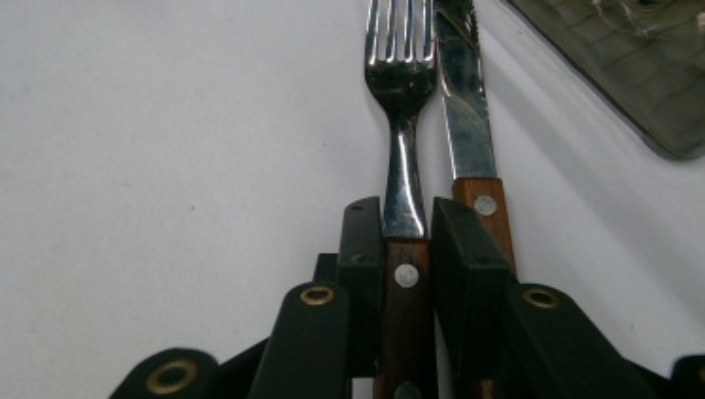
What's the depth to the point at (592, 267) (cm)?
11.0

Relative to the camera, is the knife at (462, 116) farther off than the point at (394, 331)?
Yes.

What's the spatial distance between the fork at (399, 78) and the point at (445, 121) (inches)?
0.8

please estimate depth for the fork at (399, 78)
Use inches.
5.2

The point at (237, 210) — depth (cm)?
11.9

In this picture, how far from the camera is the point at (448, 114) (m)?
0.127

